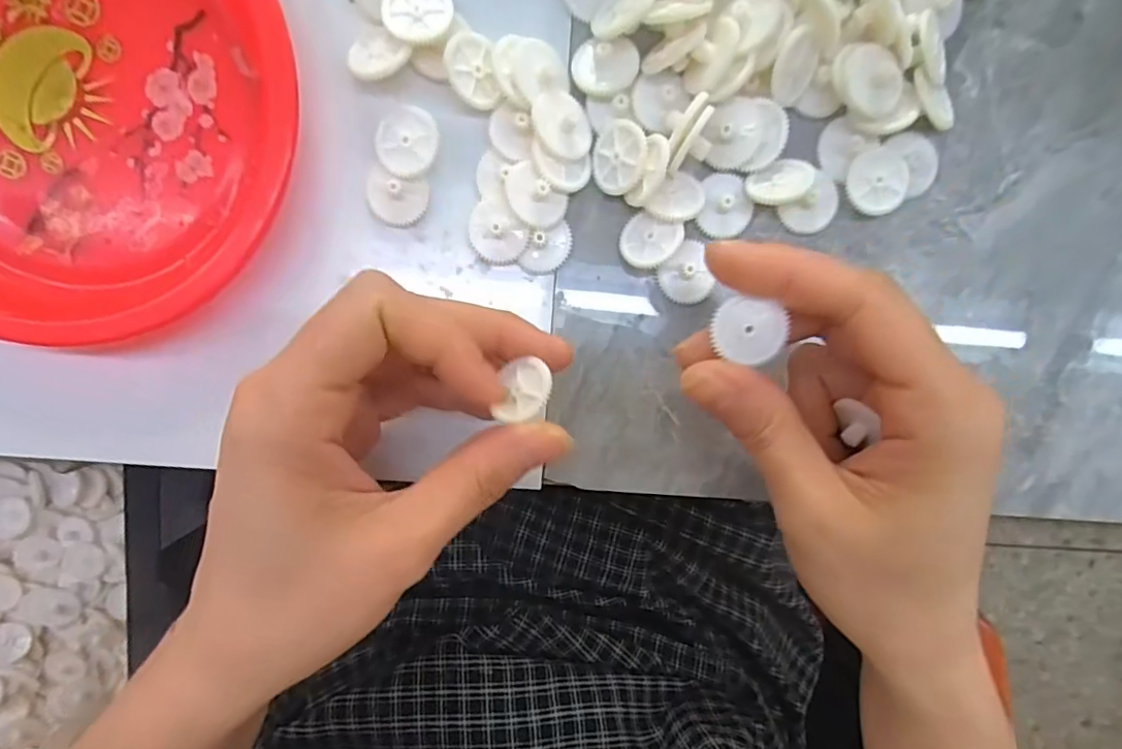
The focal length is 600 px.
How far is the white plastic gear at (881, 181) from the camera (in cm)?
20.9
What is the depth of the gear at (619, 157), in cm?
20.0
